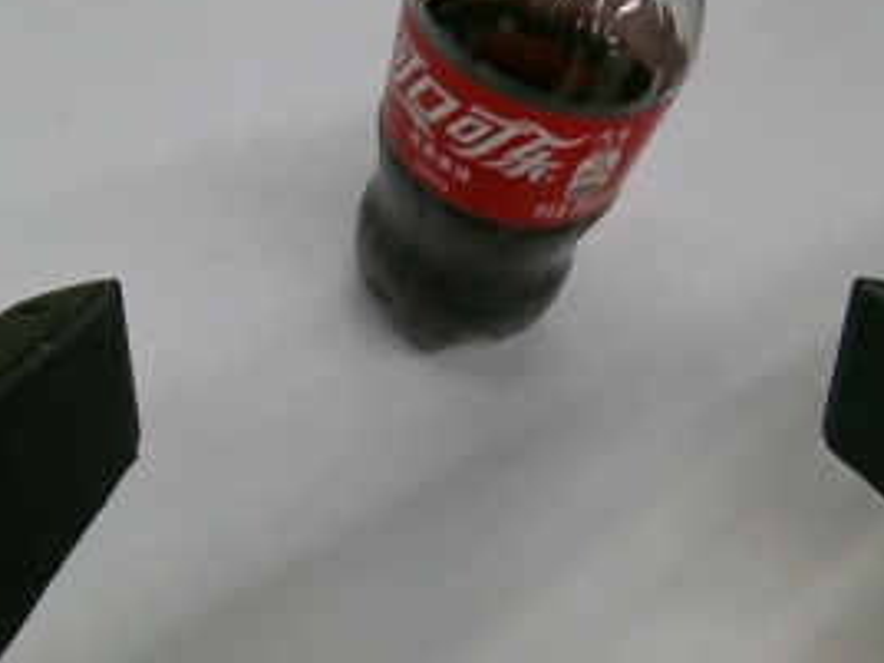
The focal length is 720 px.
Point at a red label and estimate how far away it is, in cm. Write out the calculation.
Pixel: (526, 163)
Opposite edges: (387, 93), (622, 181)
Size in pixels = √((622 - 387)² + (181 - 93)²) = 251 px
Physical size ≈ 5.5 cm
Depth = focal length × physical size / size in pixels = 720 × 5.5 / 251 = 15.8 cm
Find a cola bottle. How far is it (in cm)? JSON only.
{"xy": [552, 21], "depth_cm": 13.2}
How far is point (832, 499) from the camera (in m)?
0.215
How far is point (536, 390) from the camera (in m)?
0.215
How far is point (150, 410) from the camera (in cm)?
18.8
